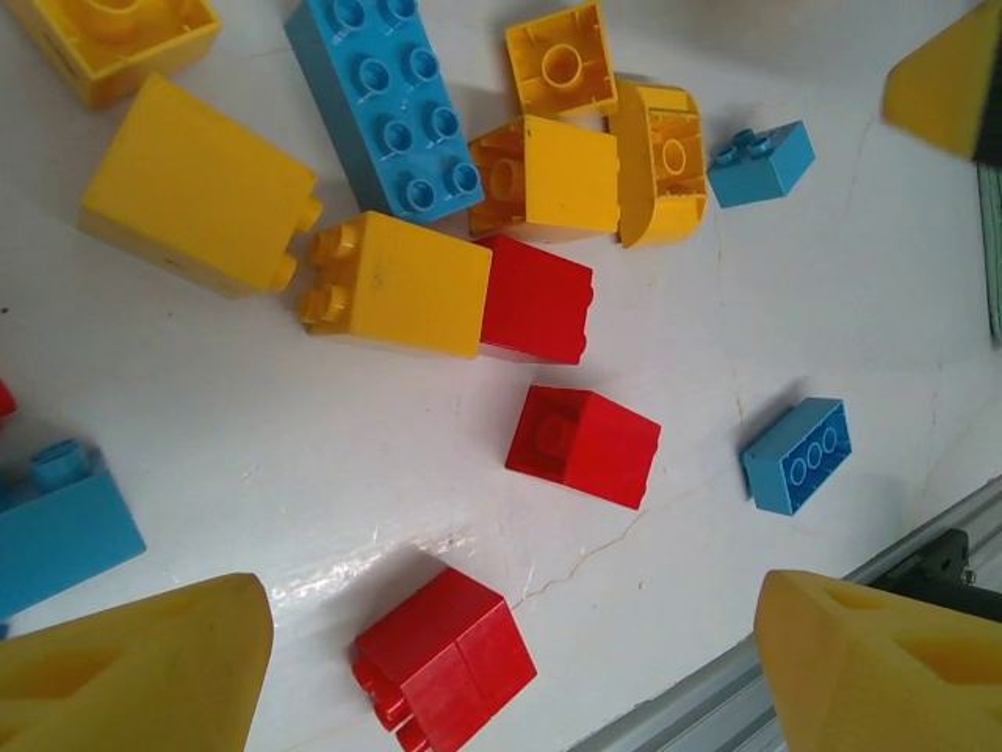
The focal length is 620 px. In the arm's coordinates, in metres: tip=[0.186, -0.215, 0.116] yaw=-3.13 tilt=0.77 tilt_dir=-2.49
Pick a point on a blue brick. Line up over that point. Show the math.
Blue brick: pixel (367, 58)
Spot straight below the gripper: (292, 494)
Offset right in the picture ≈ 0.012 m
Offset up in the picture ≈ 0.117 m
Picture right, in the arm's axes = (cos(yaw), sin(yaw)) = (cos(-3.13), sin(-3.13)) = (-1.000, -0.012)
Picture up, in the arm's axes = (-sin(yaw), cos(yaw)) = (0.012, -1.000)
Move = offset right · picture right + offset up · picture up = 0.012 · (-1.000, -0.012) + 0.117 · (0.012, -1.000) = (-0.011, -0.117) m
Goal = tip + move = (0.186, -0.215) + (-0.011, -0.117) = (0.175, -0.332) m
Length of the move = √((-0.011)² + (-0.117)²) = 0.118 m
Lined up to begin with (within 0.02 m)? 0.118 ≥ 0.02, so no
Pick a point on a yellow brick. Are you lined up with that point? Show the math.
Yellow brick: pixel (193, 195)
Spot straight below the gripper: (292, 494)
Offset right in the picture ≈ -0.031 m
Offset up in the picture ≈ 0.073 m
Picture right, in the arm's axes = (cos(yaw), sin(yaw)) = (cos(-3.13), sin(-3.13)) = (-1.000, -0.012)
Picture up, in the arm's axes = (-sin(yaw), cos(yaw)) = (0.012, -1.000)
Move = offset right · picture right + offset up · picture up = -0.031 · (-1.000, -0.012) + 0.073 · (0.012, -1.000) = (0.032, -0.073) m
Goal = tip + move = (0.186, -0.215) + (0.032, -0.073) = (0.218, -0.288) m
Length of the move = √(0.032² + (-0.073)²) = 0.080 m
Lined up (within 0.02 m)? 0.080 ≥ 0.02, so no
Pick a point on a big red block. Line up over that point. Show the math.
Big red block: pixel (580, 439)
Spot straight below the gripper: (292, 494)
Offset right in the picture ≈ 0.081 m
Offset up in the picture ≈ 0.012 m
Picture right, in the arm's axes = (cos(yaw), sin(yaw)) = (cos(-3.13), sin(-3.13)) = (-1.000, -0.012)
Picture up, in the arm's axes = (-sin(yaw), cos(yaw)) = (0.012, -1.000)
Move = offset right · picture right + offset up · picture up = 0.081 · (-1.000, -0.012) + 0.012 · (0.012, -1.000) = (-0.081, -0.013) m
Goal = tip + move = (0.186, -0.215) + (-0.081, -0.013) = (0.105, -0.228) m
Length of the move = √((-0.081)² + (-0.013)²) = 0.082 m
Lined up to begin with (within 0.02 m)? 0.082 ≥ 0.02, so no
